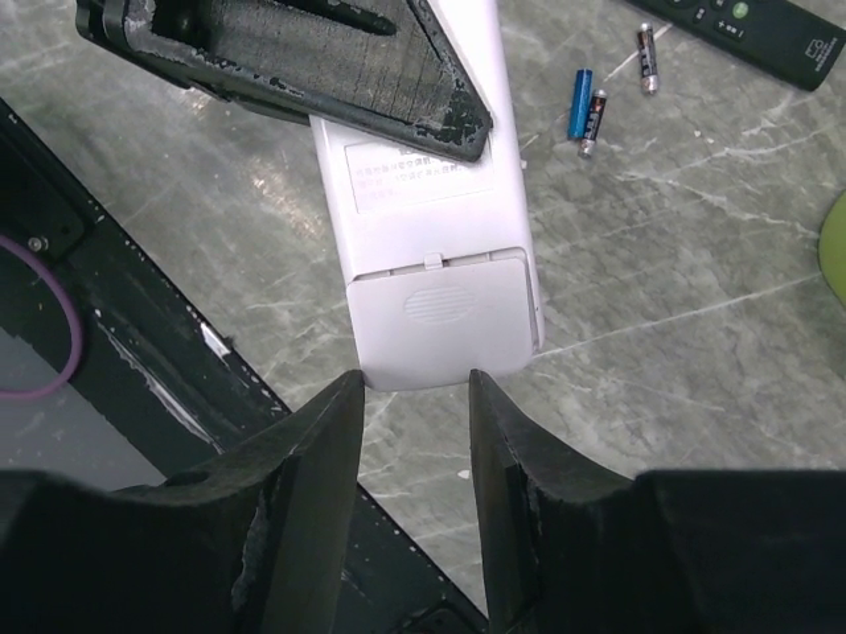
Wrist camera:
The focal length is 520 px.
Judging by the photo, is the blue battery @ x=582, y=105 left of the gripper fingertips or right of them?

Right.

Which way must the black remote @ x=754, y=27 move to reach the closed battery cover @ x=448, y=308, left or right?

Left.

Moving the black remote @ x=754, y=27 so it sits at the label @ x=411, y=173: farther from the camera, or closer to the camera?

Closer.

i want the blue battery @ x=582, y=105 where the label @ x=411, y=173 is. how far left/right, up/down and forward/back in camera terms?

Left by 105 mm / down by 102 mm / back by 206 mm.

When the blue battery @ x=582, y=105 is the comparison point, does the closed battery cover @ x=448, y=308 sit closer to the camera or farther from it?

Closer.

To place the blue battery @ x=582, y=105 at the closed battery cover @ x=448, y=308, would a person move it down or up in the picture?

Down.

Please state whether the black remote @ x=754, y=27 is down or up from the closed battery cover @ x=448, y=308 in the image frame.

Up.

